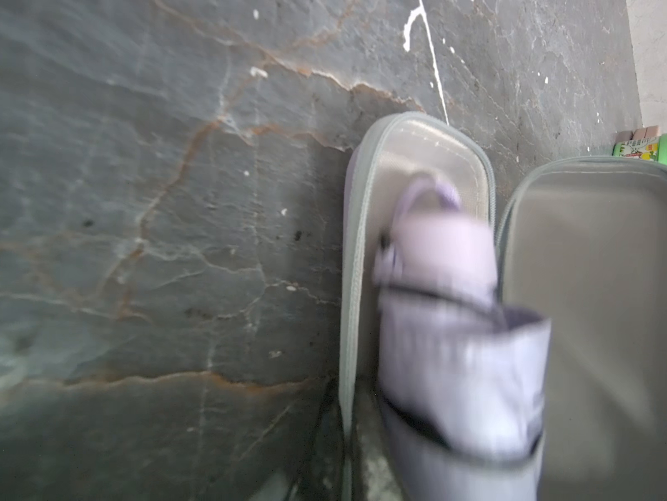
- How far are the point at x=142, y=398 and the point at x=262, y=127 from each other in cm?
- 7.0 centimeters or so.
- Range to the point at x=353, y=304 in cm?
- I'd say 7.9 centimeters.
- What distance is there between the point at x=475, y=224 and the point at x=169, y=356 in cm?
- About 9.1 centimeters.
- Checking: how far is the point at x=475, y=224 from my camera right now in cm?
- 8.6 centimeters from the camera.
- Which one is deeper in the image, the point at x=142, y=398 or the point at x=329, y=245?
- The point at x=329, y=245 is further.
- If I'm looking through this camera, how far away is the point at x=233, y=105 in cm?
- The depth is 7.4 centimeters.
